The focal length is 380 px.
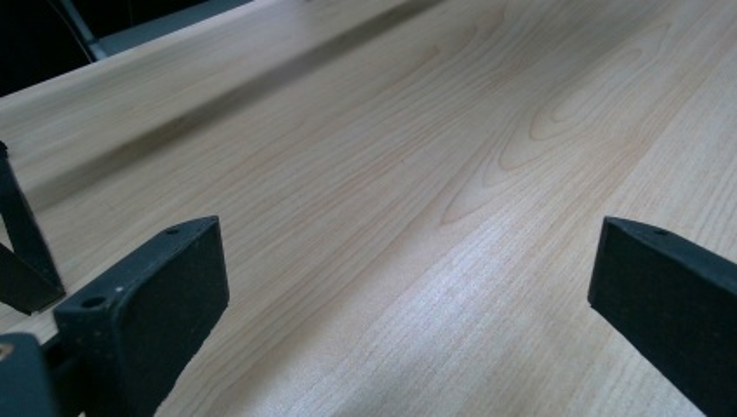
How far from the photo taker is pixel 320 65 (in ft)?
1.020

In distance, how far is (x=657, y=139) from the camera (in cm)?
18.3

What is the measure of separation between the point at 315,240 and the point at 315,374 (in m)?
0.060

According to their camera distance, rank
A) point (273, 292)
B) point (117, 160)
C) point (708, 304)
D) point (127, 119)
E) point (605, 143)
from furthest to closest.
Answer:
point (127, 119) > point (117, 160) > point (605, 143) > point (273, 292) > point (708, 304)

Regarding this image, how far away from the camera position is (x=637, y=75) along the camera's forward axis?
22.7cm

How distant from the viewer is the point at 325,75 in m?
0.294

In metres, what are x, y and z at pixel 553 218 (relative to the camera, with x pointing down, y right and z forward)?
(0.004, 0.078, 0.157)

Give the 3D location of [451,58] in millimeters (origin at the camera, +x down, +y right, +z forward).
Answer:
(-112, 62, 280)

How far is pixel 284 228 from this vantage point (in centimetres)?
17.7

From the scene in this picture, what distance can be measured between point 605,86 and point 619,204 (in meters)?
0.104

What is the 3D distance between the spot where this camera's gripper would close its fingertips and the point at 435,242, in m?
0.048

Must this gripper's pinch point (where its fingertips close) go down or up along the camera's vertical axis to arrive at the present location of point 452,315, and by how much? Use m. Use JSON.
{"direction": "down", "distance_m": 0.031}

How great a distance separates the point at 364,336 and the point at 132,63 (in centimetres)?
40.9

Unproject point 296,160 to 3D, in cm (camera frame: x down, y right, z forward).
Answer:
(-2.7, -4.1, 21.6)

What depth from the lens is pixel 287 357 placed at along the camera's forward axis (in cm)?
13.0

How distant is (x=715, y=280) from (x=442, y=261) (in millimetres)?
92

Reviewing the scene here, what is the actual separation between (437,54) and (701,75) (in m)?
0.163

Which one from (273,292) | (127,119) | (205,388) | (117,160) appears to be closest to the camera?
(205,388)

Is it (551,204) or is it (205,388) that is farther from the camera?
(551,204)

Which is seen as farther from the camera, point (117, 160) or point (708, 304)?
point (117, 160)

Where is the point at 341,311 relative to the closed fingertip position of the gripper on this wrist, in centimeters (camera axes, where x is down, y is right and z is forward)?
(3.2, -2.0, 2.7)

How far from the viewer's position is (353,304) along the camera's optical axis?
14.1 cm

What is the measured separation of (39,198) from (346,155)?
19.3cm

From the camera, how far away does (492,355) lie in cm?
12.0

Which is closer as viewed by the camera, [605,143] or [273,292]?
[273,292]

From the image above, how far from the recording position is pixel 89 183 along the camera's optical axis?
0.234 meters

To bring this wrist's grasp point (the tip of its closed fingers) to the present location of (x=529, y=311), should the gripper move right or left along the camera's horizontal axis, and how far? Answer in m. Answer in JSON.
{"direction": "right", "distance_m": 0.045}
